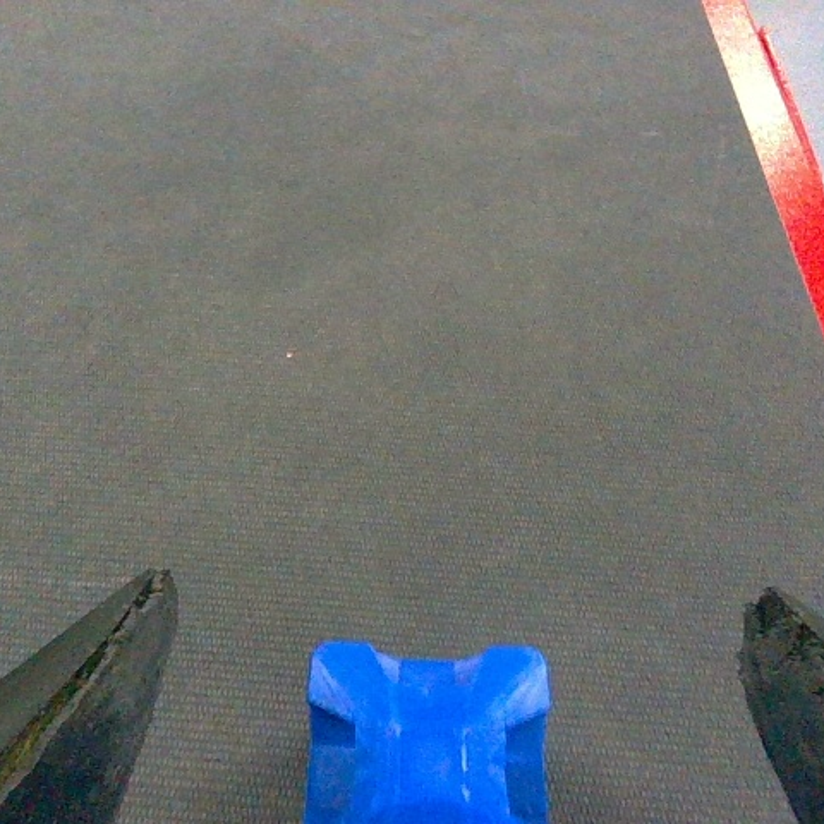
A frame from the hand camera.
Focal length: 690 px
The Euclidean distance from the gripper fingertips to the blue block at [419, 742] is 3.2cm.
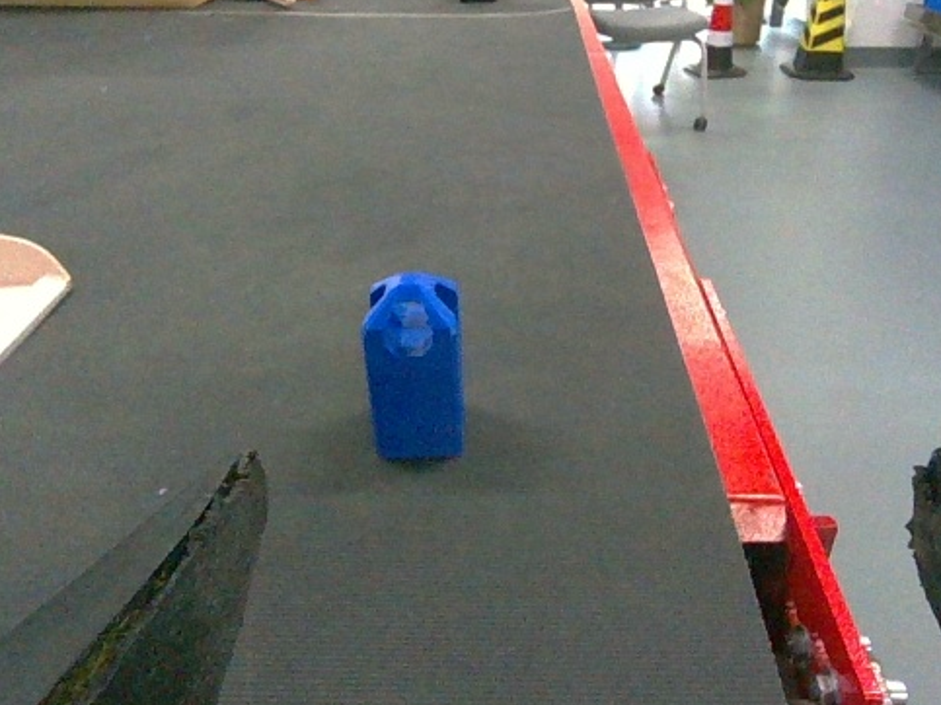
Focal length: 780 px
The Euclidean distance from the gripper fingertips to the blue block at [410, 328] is 27.9cm.
